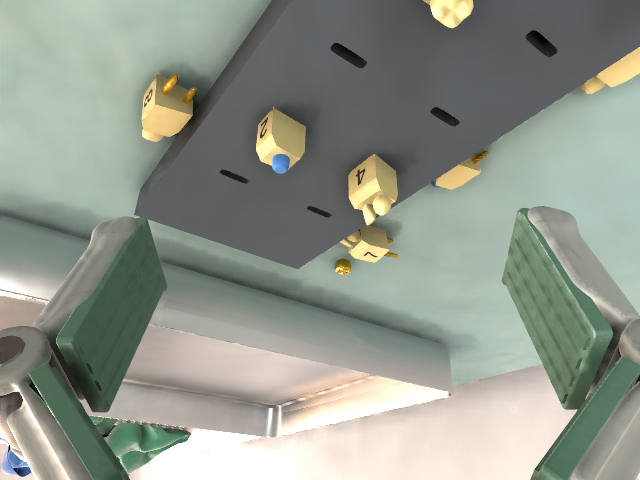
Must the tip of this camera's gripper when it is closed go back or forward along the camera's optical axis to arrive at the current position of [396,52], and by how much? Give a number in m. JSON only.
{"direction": "forward", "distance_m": 0.043}

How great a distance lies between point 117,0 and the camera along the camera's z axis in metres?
0.183

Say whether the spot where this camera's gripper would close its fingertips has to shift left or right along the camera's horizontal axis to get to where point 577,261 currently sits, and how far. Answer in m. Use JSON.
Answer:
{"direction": "right", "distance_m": 0.053}

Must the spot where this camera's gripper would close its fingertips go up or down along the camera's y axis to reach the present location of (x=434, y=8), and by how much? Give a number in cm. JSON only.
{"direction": "up", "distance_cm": 6.6}

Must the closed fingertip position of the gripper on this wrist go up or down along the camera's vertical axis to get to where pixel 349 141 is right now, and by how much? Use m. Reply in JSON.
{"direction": "up", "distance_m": 0.046}

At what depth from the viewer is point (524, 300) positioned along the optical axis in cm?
12.5

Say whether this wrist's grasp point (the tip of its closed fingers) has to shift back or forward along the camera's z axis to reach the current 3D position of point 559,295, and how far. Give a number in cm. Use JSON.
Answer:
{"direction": "back", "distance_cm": 3.3}

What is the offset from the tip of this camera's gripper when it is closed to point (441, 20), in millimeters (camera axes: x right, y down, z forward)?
(31, -64, 3)

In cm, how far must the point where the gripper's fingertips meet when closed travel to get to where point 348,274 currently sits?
24.2

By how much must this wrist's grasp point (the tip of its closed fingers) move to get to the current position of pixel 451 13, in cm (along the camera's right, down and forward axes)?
(3.4, -6.5, 0.1)

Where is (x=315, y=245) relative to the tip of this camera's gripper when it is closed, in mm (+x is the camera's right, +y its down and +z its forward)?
(-6, 1, 166)

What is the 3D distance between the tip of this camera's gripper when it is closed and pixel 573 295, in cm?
6.1

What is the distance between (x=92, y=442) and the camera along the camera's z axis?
7.8cm

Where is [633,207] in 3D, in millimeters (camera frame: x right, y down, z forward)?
(188, -19, 294)

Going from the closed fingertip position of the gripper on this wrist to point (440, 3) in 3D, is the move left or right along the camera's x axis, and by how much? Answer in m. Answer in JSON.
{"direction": "right", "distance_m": 0.030}

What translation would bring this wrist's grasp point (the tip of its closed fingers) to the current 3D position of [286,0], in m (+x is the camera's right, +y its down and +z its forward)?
(-0.014, -0.083, 0.031)

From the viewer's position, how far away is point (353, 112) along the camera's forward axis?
0.675 ft
